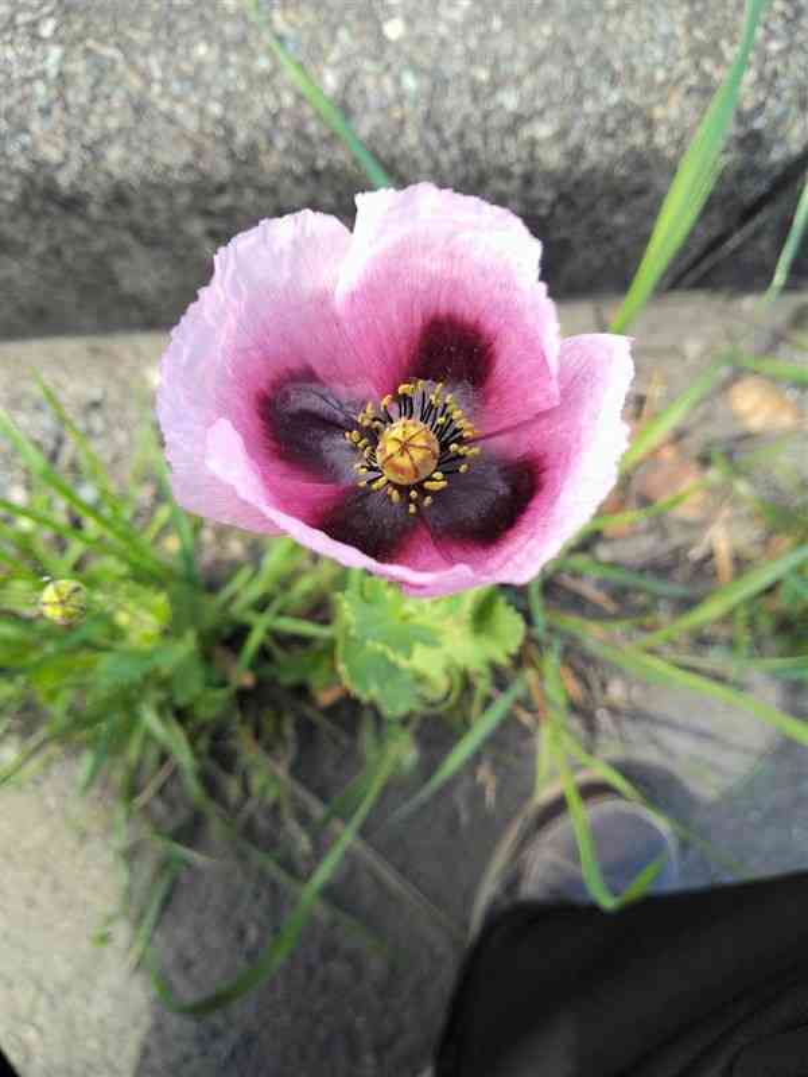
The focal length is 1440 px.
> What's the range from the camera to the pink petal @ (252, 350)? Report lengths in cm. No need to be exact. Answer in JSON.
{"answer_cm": 24}
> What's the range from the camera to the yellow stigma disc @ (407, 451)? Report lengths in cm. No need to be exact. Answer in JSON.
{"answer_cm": 25}
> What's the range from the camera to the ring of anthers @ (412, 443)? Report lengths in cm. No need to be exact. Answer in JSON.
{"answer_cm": 25}
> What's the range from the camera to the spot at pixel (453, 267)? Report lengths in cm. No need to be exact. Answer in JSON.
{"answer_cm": 24}
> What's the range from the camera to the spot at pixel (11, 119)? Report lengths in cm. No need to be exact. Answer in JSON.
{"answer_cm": 31}
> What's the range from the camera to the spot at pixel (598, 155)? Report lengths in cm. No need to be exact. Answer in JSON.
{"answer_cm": 33}
